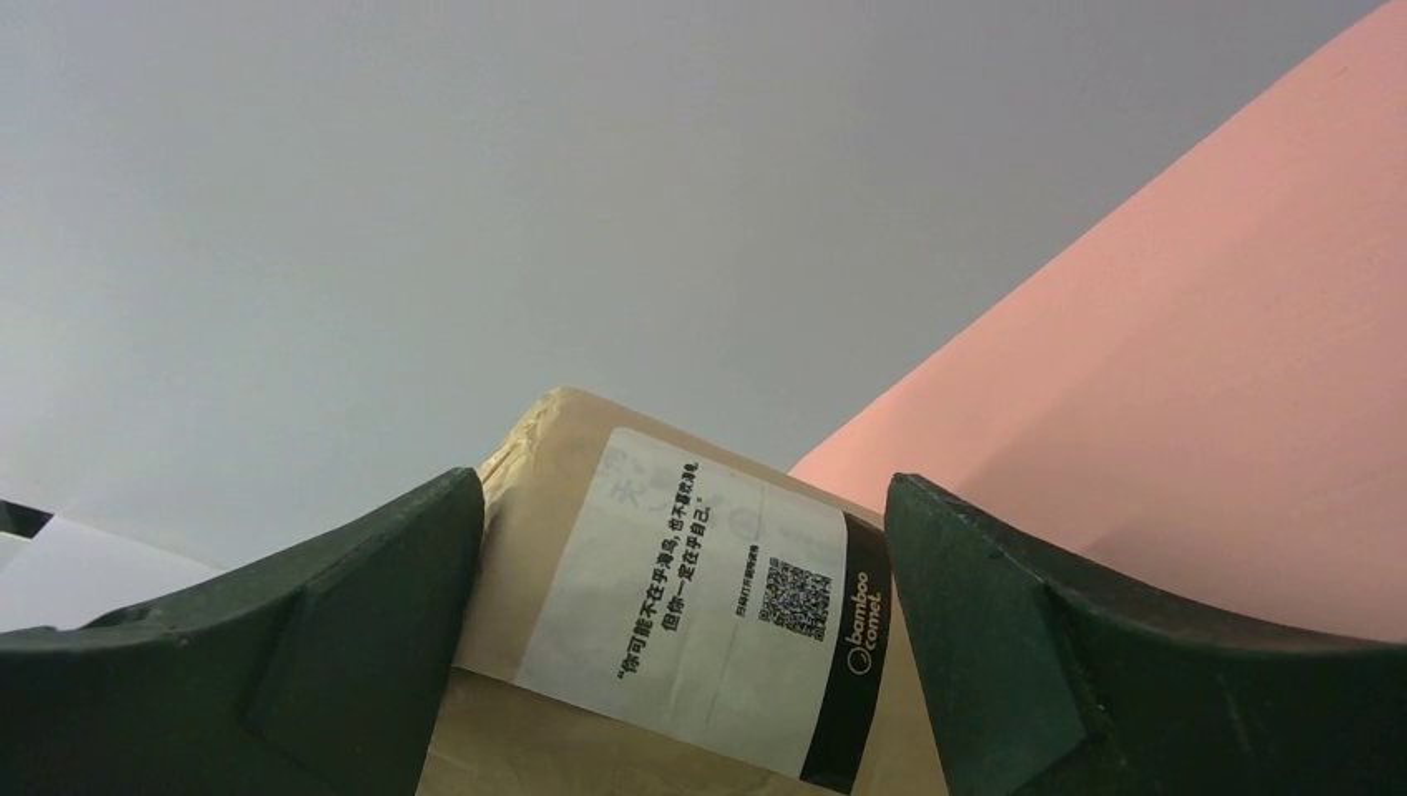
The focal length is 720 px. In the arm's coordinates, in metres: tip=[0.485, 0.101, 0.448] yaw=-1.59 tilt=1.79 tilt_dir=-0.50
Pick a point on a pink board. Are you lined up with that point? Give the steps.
Pink board: at (1160, 410)
Spot straight below the gripper: (804, 537)
Gap right in the picture ≈ 0.057 m
Gap up in the picture ≈ 0.003 m
Picture right, in the arm's axes = (cos(yaw), sin(yaw)) = (cos(-1.59), sin(-1.59)) = (-0.019, -1.000)
Picture up, in the arm's axes = (-sin(yaw), cos(yaw)) = (1.000, -0.019)
Move = gap right × picture right + gap up × picture up = 0.057 × (-0.019, -1.000) + 0.003 × (1.000, -0.019) = (0.002, -0.057) m
Goal = tip + move = (0.485, 0.101) + (0.002, -0.057) = (0.487, 0.044) m
Distance to move = √(0.002² + (-0.057)²) = 0.057 m
Lined up (within 0.02 m)? 0.057 ≥ 0.02, so no
